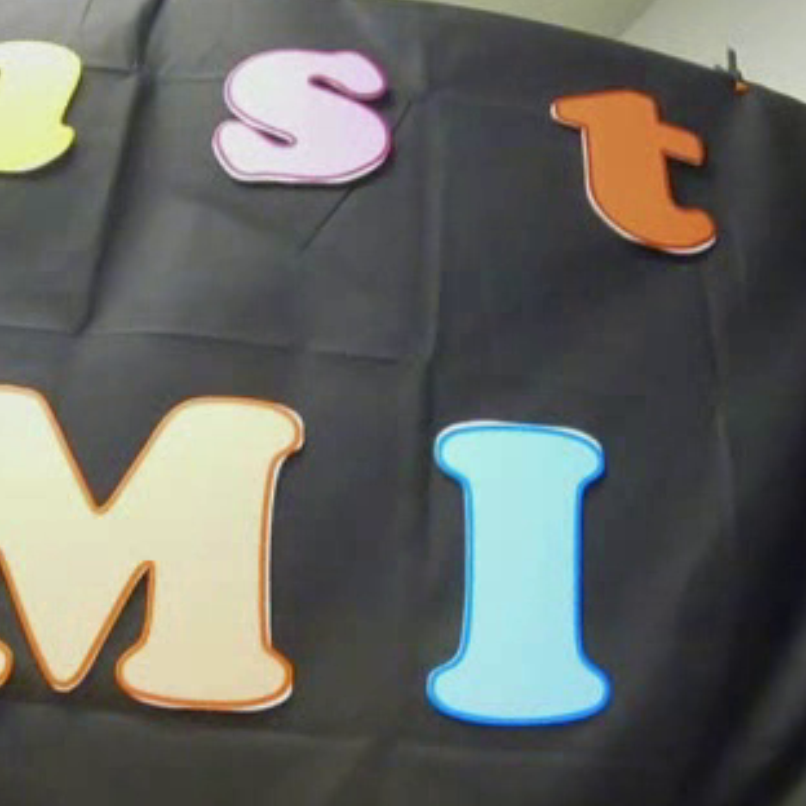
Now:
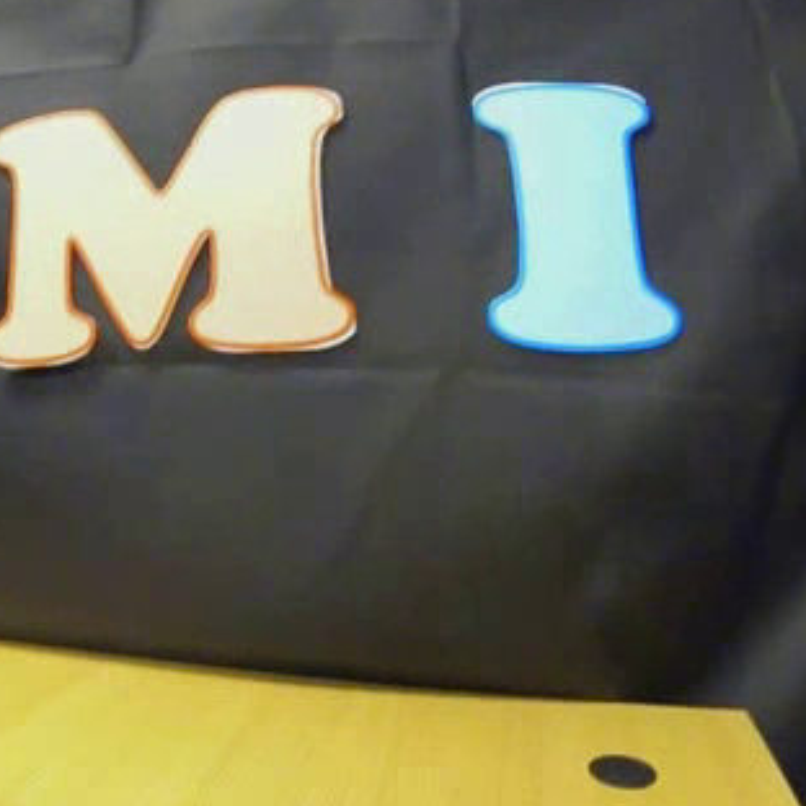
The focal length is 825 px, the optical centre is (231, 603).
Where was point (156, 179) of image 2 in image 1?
[96, 492]
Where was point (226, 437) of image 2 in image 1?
[141, 790]
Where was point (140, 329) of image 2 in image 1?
[61, 668]
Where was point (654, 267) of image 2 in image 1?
[590, 635]
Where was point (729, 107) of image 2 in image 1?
[677, 448]
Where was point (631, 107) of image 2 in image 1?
[588, 454]
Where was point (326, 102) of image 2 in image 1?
[287, 424]
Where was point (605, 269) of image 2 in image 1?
[545, 638]
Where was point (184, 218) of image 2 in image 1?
[122, 545]
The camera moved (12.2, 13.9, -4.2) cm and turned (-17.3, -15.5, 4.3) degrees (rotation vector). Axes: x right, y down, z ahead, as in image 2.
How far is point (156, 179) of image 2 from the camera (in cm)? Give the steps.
Match in image 1: (96, 492)
Lens distortion: too large to triangulate
Estimated depth ≈ 68.6 cm
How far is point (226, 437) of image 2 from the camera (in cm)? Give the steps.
Match in image 1: (141, 790)
Lens distortion: too large to triangulate
Estimated depth ≈ 74.8 cm
